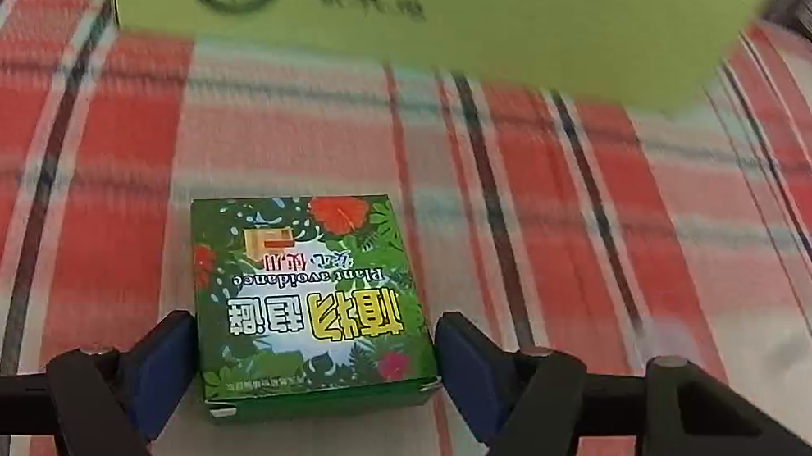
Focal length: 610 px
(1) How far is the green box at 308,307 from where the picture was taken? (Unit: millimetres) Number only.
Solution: 142
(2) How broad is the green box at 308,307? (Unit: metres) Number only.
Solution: 0.054
